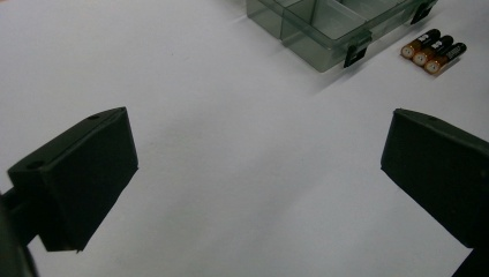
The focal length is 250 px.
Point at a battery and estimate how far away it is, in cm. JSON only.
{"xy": [428, 37], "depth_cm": 26.3}
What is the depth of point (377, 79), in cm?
25.2
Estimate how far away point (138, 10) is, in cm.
30.7
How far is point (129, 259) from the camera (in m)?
0.164
